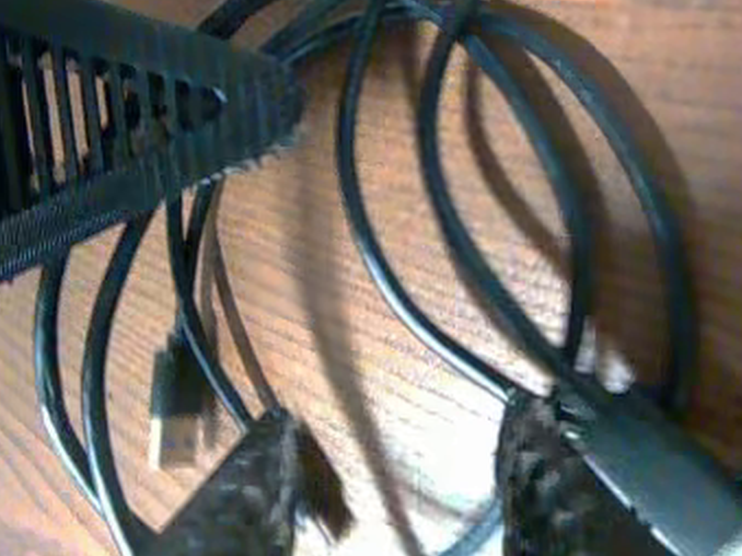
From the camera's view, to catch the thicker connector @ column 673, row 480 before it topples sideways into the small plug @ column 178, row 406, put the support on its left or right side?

left

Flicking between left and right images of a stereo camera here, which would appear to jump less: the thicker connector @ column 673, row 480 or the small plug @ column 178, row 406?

the small plug

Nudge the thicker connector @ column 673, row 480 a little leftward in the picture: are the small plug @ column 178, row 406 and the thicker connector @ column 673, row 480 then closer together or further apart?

closer together

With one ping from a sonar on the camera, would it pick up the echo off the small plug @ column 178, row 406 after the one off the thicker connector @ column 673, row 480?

yes

